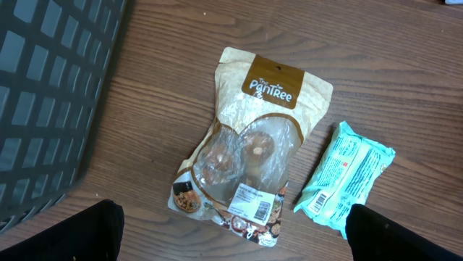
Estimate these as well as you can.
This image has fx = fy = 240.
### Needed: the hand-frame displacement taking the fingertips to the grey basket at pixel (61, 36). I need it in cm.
left 14.1, then up 5.8, then forward 13.6

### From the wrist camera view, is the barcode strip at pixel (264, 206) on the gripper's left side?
no

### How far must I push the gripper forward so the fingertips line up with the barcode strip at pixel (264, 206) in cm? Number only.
13.8

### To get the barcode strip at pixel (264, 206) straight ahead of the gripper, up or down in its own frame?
down

